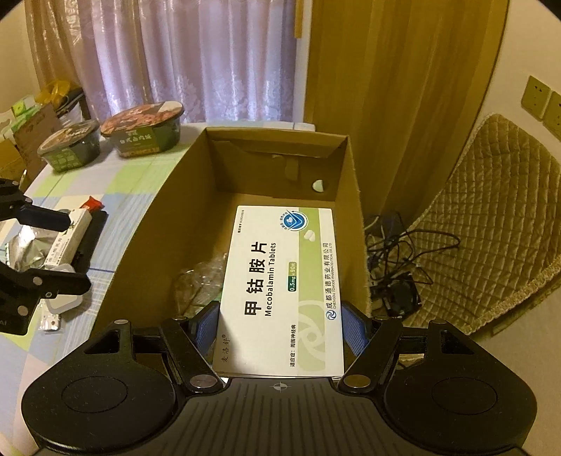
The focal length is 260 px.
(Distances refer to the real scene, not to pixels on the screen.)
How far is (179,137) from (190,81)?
3.202 feet

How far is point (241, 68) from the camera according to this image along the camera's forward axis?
3.827ft

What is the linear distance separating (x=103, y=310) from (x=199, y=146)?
0.253 meters

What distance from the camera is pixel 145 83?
1.152 metres

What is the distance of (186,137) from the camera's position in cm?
56.4

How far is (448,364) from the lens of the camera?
0.185ft

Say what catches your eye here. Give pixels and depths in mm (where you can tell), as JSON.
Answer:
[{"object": "foil packet", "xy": [21, 249]}, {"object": "long white carton", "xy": [70, 239], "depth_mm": 326}, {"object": "open cardboard box", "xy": [168, 218], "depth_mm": 284}, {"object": "blister strip", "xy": [51, 321]}, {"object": "small white case", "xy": [63, 302], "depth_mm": 273}, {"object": "clear plastic bag", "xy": [200, 281]}]

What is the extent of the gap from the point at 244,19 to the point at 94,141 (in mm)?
999

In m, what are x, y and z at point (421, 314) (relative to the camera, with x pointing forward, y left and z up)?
(0.648, -0.404, -0.202)

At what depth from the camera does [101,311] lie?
171 mm

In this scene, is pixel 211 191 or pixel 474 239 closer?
pixel 211 191

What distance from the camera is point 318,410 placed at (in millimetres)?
48

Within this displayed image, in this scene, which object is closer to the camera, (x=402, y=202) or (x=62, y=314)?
(x=62, y=314)

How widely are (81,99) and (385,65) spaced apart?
5.404ft

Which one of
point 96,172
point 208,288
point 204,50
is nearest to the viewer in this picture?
point 208,288

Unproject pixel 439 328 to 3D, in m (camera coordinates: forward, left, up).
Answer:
(0.077, -0.056, -0.030)

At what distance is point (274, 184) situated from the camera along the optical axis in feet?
1.359

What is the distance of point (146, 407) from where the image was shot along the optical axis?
0.044m
